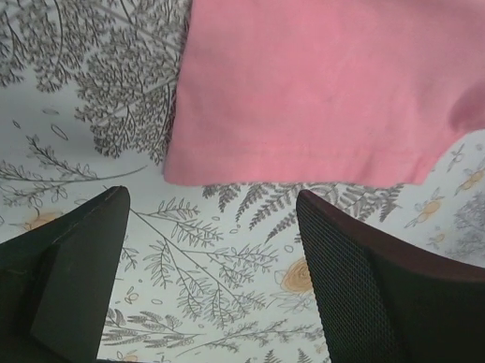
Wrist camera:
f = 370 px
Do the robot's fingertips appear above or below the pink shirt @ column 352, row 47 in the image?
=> below
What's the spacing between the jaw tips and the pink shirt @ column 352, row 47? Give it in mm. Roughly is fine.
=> 96 mm
